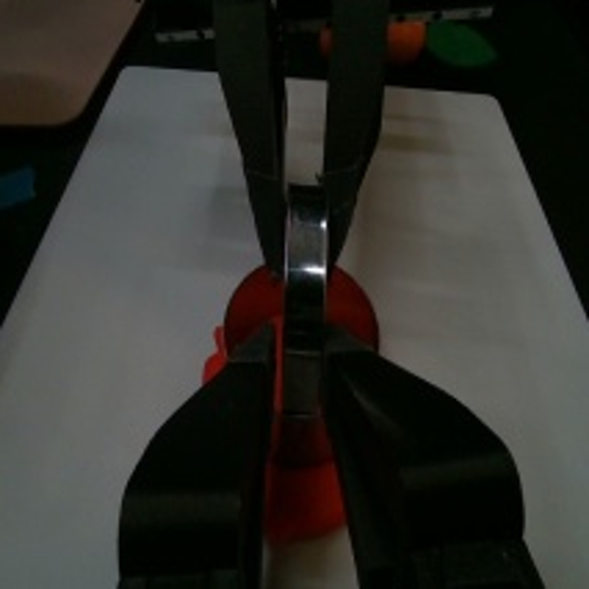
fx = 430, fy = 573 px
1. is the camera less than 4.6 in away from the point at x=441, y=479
Yep
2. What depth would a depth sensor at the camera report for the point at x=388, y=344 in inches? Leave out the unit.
7.7
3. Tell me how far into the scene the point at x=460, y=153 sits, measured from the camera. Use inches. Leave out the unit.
10.4
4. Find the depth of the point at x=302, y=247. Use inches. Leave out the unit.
4.6
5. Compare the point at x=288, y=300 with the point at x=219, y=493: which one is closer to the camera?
point at x=219, y=493
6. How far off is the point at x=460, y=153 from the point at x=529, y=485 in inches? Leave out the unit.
6.1
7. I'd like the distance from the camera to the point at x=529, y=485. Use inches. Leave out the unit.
6.6
